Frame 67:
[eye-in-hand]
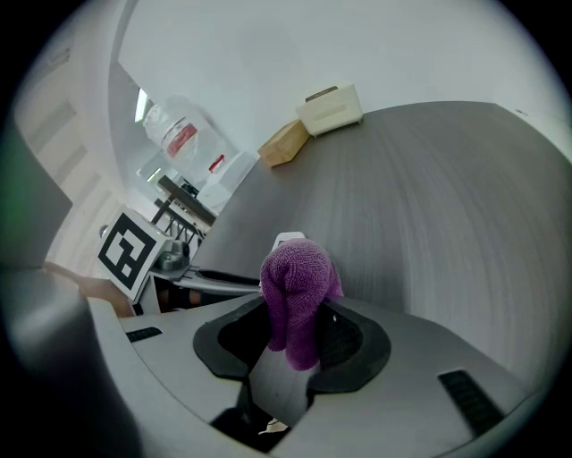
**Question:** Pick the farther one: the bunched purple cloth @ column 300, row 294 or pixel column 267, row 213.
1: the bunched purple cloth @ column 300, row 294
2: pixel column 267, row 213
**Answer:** 2: pixel column 267, row 213

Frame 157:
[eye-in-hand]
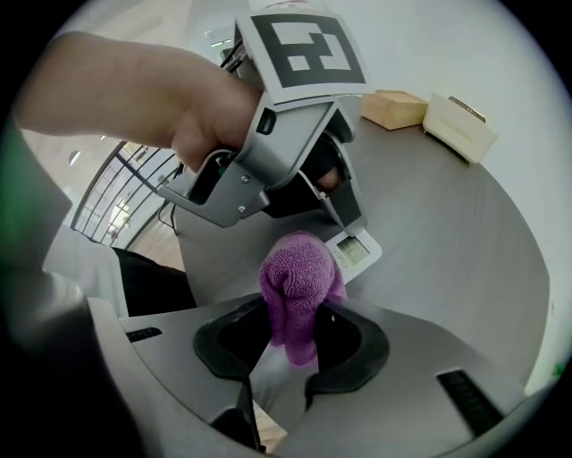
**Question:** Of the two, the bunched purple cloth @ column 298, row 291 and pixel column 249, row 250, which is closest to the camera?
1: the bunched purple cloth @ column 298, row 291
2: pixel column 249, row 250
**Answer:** 1: the bunched purple cloth @ column 298, row 291

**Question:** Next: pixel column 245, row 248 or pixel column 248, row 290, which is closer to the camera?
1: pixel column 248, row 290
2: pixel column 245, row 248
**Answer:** 1: pixel column 248, row 290

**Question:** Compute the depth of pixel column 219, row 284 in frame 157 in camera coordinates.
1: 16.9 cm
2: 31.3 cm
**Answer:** 1: 16.9 cm

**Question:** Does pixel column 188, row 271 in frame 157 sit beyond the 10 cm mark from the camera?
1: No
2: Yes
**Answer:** 2: Yes

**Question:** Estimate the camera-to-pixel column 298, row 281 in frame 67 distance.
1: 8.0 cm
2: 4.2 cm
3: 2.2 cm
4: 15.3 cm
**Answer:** 1: 8.0 cm

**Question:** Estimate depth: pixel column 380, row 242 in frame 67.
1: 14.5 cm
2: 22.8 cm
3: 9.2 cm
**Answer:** 1: 14.5 cm

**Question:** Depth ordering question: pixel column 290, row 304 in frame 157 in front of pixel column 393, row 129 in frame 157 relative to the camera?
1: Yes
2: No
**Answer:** 1: Yes

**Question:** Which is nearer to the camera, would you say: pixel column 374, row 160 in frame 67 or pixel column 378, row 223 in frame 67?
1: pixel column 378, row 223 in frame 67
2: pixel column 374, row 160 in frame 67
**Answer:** 1: pixel column 378, row 223 in frame 67

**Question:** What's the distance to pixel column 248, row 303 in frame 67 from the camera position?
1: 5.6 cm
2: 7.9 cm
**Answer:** 2: 7.9 cm

